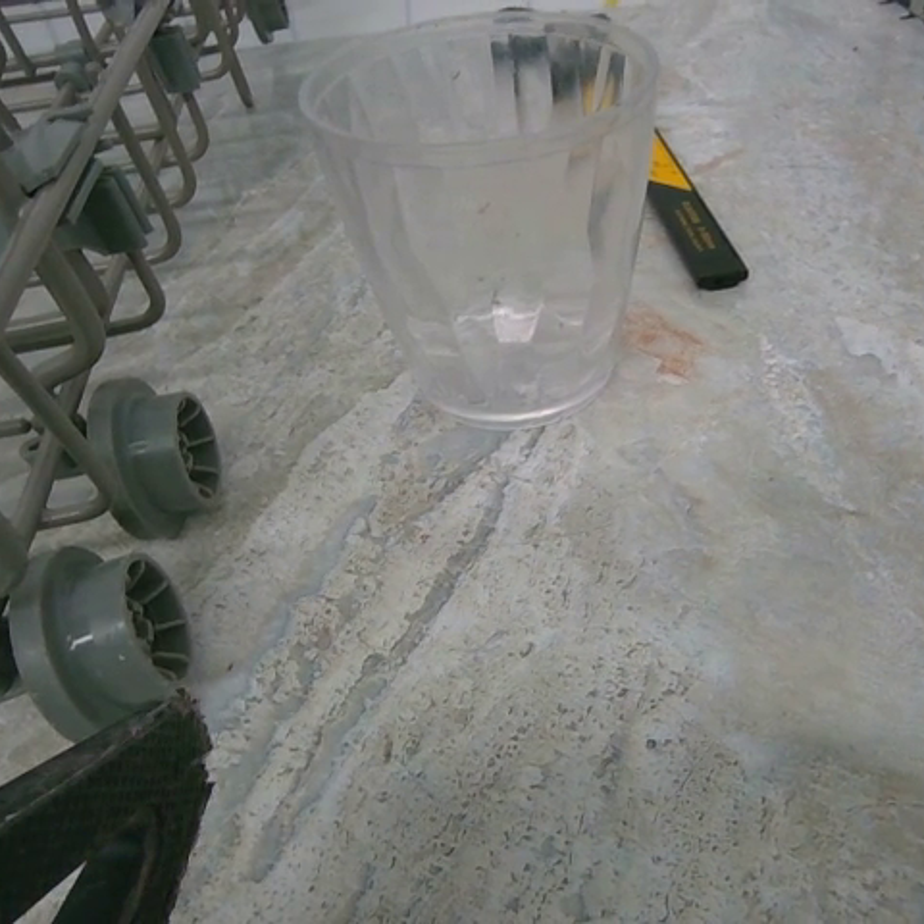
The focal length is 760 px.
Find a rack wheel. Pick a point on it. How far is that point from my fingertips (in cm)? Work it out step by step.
Where the fingertips would meet: at (568, 738), depth ≈ 9.5 cm
Rack wheel: at (97, 626), depth ≈ 12.8 cm
Forward = object depth − fingertip depth = 12.8 − 9.5 = 3.3 cm
Right of the fingertips ≈ -8.0 cm
Down from the fingertips ≈ -0.7 cm
Distance = √(forward² + right² + down²) = √(3.3² + (-8.0)² + (-0.7)²) = 8.7 cm
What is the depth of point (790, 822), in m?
0.124
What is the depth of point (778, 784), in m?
0.129
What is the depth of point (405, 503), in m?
0.178
